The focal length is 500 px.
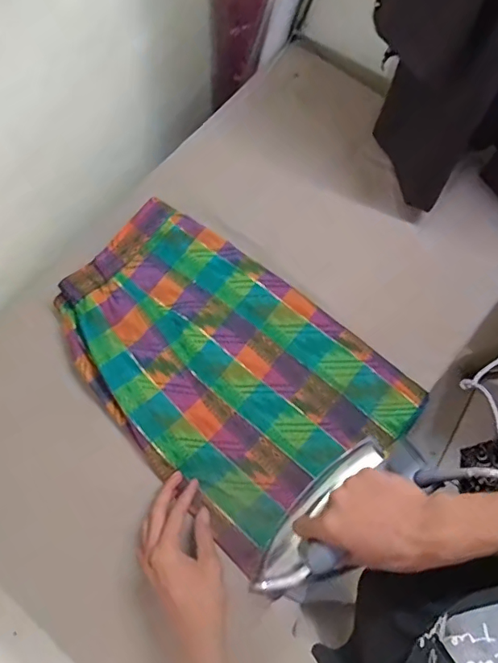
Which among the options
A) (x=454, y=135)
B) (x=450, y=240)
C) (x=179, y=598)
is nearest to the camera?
(x=179, y=598)

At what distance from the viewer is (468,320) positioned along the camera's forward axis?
24.93 inches

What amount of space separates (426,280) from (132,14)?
504 millimetres

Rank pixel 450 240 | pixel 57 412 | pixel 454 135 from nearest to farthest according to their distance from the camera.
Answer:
1. pixel 454 135
2. pixel 57 412
3. pixel 450 240

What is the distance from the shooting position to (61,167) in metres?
0.583

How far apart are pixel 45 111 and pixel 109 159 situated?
99 mm

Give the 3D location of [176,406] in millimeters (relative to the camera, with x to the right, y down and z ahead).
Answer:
(-85, 88, 581)

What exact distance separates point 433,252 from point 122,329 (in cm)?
41.3

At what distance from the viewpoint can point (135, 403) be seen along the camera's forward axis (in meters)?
0.570

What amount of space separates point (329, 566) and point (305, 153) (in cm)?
51.3

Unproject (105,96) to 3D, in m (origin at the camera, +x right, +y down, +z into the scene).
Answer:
(-0.175, -0.288, 0.609)

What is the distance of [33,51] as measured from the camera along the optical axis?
1.704 ft

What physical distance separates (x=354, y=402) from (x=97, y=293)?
33.4cm

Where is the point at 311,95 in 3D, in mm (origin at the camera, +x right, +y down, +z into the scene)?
(89, -337, 710)

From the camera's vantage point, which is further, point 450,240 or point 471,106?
point 450,240

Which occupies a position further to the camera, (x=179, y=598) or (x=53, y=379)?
(x=53, y=379)

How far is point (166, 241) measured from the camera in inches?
24.69

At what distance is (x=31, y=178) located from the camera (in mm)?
560

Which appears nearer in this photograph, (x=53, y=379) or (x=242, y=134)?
(x=53, y=379)

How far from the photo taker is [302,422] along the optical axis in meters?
0.583

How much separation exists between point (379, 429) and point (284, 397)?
0.384ft

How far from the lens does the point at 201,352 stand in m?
0.603

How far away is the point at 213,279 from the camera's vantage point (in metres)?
0.630
